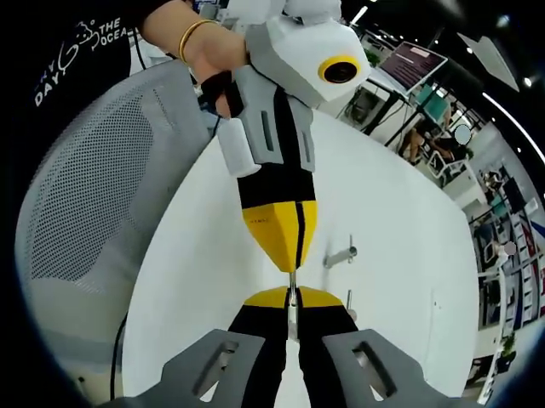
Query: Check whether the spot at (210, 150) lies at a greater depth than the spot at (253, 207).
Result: yes
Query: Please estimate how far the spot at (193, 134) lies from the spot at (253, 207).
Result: 25.8 cm
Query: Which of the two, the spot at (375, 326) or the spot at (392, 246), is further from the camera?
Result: the spot at (392, 246)
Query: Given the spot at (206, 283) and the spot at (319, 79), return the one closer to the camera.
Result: the spot at (319, 79)
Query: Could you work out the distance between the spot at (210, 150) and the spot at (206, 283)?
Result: 21.8 cm
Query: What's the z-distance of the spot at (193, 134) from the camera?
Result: 27.2 cm
